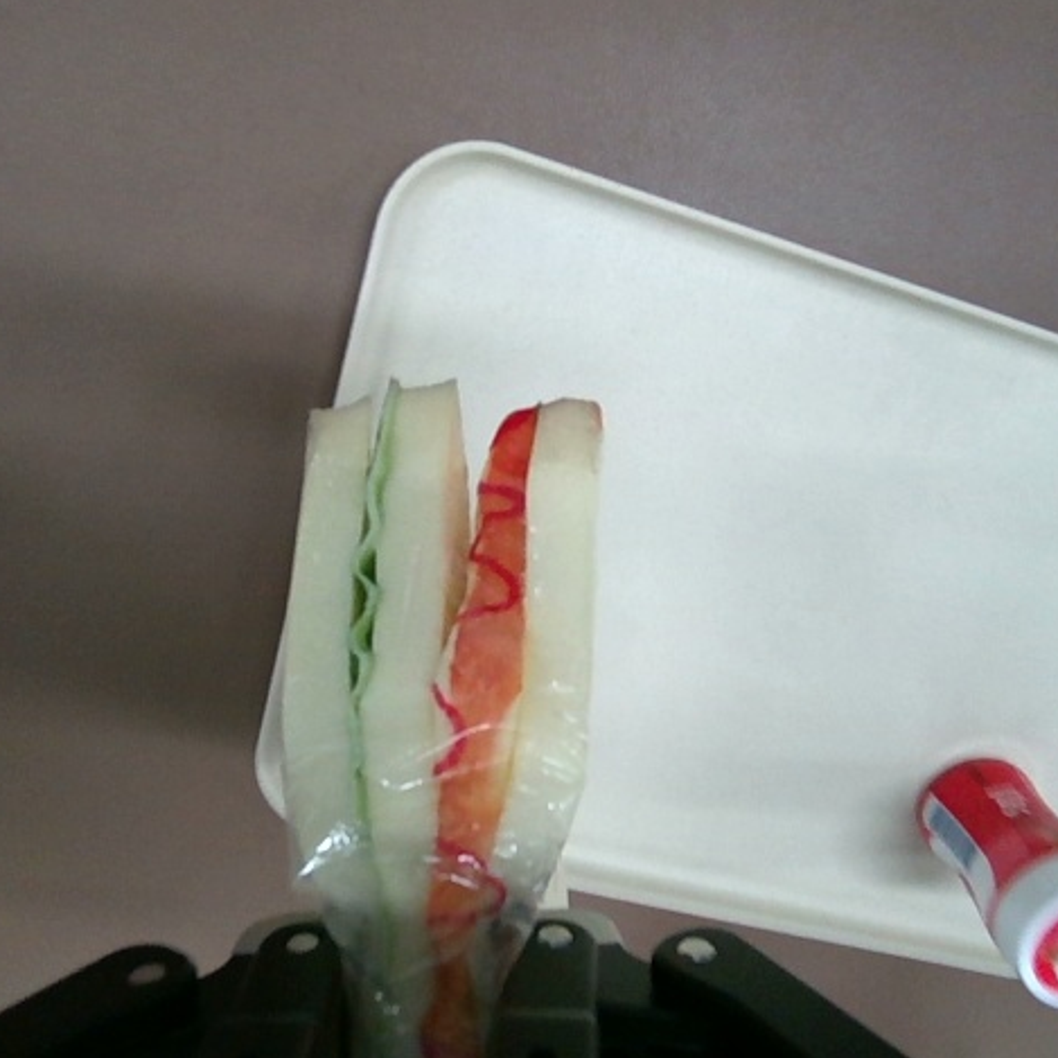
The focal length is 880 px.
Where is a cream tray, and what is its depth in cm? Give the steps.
Position in the image: (797, 508)
Opposite edges: (663, 907), (879, 275)
Size in the image = sqrt((879 - 663)^2 + (907 - 275)^2) = 668 px
Physical size: about 27.3 cm
Depth = focal length * physical size / size in the image = 880 * 27.3 / 668 = 36.0 cm
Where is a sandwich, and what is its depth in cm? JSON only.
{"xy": [438, 668], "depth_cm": 11.8}
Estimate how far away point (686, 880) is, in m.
0.380
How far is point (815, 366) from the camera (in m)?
0.316
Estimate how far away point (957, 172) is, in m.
0.299
